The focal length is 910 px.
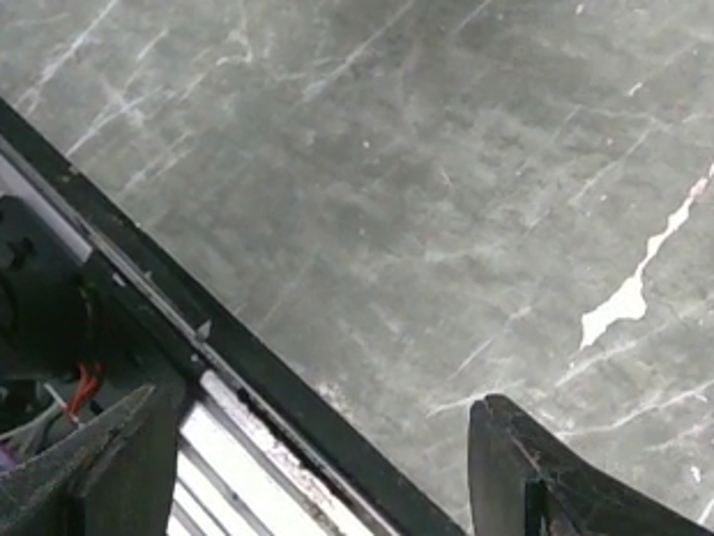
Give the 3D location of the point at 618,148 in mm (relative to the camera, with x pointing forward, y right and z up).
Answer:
(402, 116, 53)

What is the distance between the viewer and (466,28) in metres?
0.444

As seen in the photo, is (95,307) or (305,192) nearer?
(305,192)

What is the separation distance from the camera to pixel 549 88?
42.0 cm

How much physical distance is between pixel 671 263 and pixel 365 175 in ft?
0.518

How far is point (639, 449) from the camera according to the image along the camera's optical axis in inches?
15.14

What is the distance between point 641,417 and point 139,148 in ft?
1.067

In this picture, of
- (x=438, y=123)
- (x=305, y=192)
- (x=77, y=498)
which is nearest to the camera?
(x=77, y=498)

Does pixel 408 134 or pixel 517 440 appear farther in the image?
pixel 408 134

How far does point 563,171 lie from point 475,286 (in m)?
0.067

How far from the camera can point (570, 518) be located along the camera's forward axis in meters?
0.089

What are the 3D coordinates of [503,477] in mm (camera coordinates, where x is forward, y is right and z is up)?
(117, 19, -27)

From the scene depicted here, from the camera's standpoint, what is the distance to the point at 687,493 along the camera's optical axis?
373mm

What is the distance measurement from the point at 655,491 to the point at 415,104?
214 mm

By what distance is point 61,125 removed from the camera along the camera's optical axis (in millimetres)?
577

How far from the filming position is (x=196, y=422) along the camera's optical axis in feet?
1.641

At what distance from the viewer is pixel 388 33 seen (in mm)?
466

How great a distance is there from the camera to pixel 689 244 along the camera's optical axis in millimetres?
384

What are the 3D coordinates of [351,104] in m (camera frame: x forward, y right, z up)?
(0.472, -0.003, 0.084)

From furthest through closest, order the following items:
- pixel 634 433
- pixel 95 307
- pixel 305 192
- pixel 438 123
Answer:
pixel 95 307, pixel 305 192, pixel 438 123, pixel 634 433

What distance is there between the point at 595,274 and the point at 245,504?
0.222 metres

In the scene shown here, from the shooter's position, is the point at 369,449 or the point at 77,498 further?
the point at 369,449
